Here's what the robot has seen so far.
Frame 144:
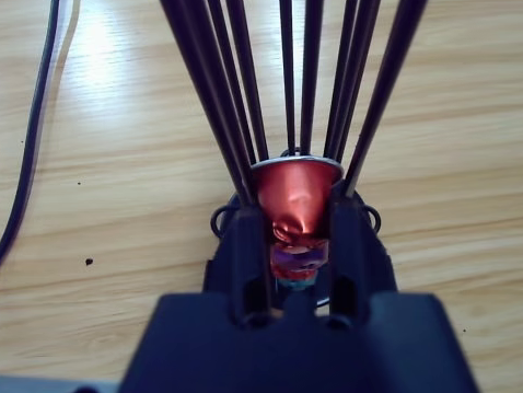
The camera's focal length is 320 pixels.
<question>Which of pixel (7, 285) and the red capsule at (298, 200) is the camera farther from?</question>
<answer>pixel (7, 285)</answer>
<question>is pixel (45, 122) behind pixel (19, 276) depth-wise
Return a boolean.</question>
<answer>True</answer>
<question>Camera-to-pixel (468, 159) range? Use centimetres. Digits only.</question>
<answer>24.8</answer>
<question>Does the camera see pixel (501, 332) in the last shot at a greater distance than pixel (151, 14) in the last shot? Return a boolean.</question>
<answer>False</answer>
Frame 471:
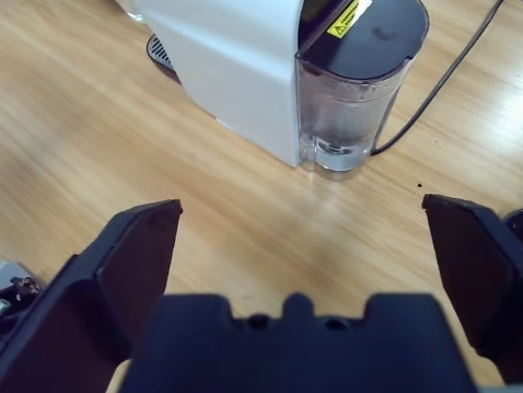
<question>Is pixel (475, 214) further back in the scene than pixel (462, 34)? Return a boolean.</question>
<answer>False</answer>
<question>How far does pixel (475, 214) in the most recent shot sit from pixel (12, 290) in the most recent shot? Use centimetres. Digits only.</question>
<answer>40.5</answer>
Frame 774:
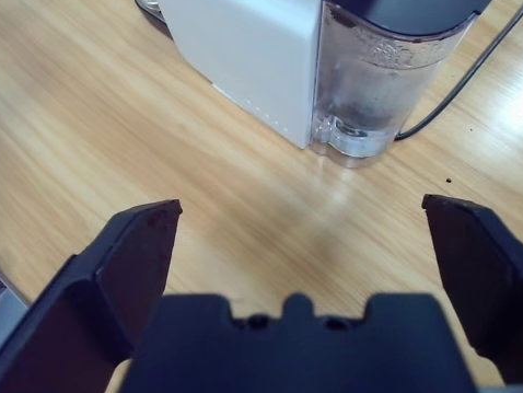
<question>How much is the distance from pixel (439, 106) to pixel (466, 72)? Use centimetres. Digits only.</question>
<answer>5.8</answer>
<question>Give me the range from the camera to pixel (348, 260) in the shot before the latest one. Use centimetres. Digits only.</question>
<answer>34.0</answer>
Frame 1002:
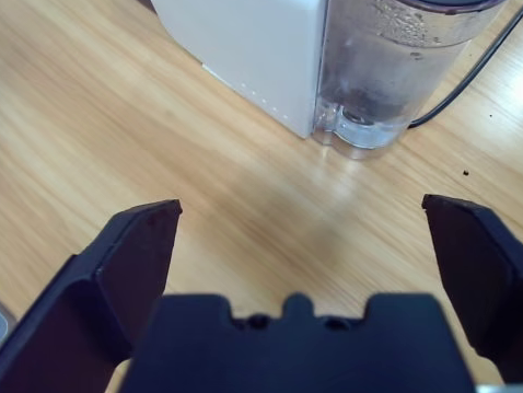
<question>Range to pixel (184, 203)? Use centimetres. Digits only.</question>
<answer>29.0</answer>
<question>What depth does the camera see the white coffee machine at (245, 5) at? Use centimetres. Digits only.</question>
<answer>19.9</answer>
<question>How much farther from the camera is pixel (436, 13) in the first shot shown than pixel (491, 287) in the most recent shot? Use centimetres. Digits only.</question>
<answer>23.5</answer>
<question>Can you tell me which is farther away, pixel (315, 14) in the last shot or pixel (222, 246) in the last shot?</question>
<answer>pixel (222, 246) in the last shot</answer>
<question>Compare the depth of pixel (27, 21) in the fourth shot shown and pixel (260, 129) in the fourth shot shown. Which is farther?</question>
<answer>pixel (27, 21) in the fourth shot shown</answer>
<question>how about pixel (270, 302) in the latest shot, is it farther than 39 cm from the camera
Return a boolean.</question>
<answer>False</answer>
